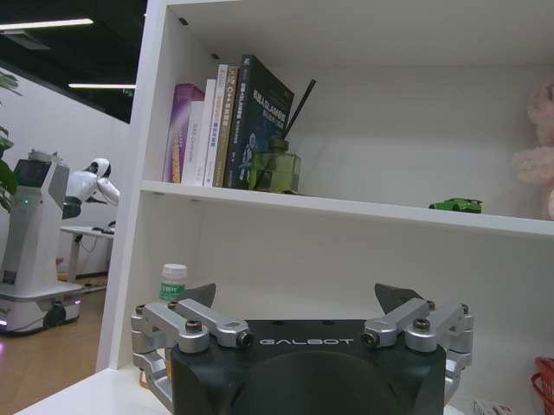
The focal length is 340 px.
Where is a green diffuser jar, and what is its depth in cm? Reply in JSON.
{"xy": [275, 169], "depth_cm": 66.4}
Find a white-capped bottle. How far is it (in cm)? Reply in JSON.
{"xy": [174, 272], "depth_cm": 57.5}
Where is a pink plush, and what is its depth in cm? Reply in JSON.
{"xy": [533, 163], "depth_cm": 53.8}
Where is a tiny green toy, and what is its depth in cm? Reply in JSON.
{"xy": [456, 203], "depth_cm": 49.9}
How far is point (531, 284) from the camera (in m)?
0.643
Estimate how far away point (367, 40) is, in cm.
65.2
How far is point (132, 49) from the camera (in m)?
6.135
